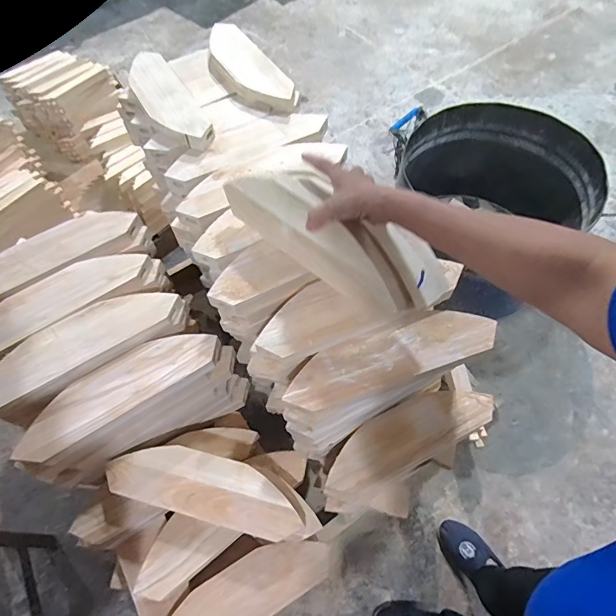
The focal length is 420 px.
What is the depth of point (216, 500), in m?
0.65
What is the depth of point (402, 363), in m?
0.60
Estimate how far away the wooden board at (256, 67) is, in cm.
89.1
